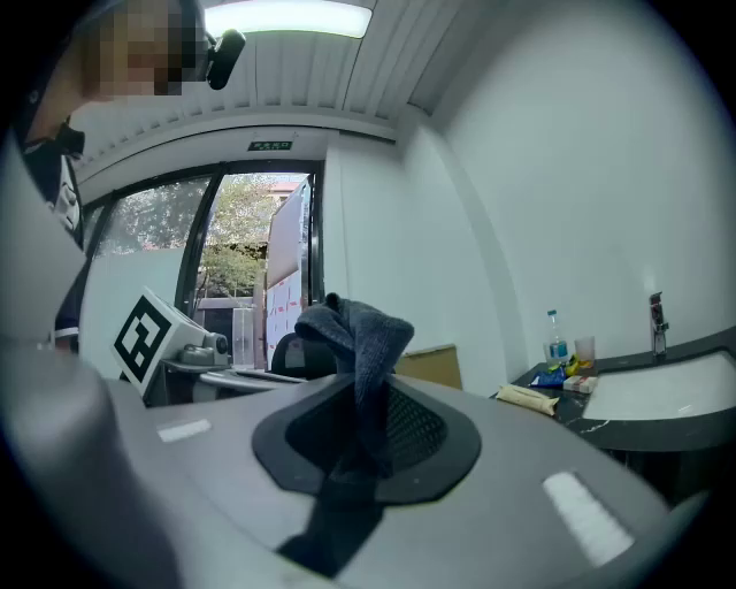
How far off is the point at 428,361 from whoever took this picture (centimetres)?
Measured from the camera, the point at 428,361 is 74.9 cm away.
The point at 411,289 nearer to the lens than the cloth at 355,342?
no
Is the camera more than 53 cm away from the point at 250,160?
yes
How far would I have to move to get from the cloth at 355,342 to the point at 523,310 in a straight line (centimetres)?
From the cloth at 355,342 to the point at 523,310 it is 89.0 cm.
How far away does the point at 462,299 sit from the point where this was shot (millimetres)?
In this image, the depth of the point at 462,299 is roughly 764 mm.
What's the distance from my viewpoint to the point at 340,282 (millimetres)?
Along the camera's viewing axis, the point at 340,282 is 810 mm out.
